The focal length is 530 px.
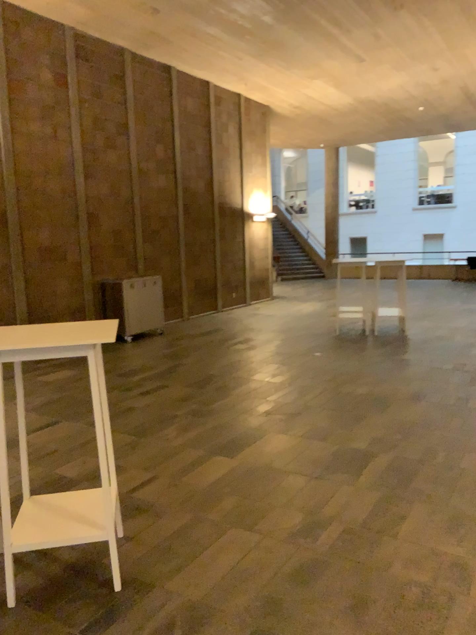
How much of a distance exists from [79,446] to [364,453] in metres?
2.14

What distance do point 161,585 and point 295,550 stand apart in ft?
2.23

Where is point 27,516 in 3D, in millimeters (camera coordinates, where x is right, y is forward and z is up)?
(-1005, 2518, -950)

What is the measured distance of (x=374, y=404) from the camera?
4859mm

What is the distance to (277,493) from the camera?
3268 mm

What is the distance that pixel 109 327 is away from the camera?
7.86 ft

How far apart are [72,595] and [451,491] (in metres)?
2.21

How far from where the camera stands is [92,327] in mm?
2400

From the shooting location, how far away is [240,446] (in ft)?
13.2

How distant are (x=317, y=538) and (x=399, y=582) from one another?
0.49 meters

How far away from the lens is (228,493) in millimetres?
3283

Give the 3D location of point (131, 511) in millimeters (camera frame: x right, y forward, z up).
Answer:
(-630, 3107, -1143)

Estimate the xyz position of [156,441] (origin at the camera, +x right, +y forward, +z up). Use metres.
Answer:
(-0.65, 4.15, -0.98)

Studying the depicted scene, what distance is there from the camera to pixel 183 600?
2336mm

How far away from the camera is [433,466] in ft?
11.7

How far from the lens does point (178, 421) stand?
4.57 meters
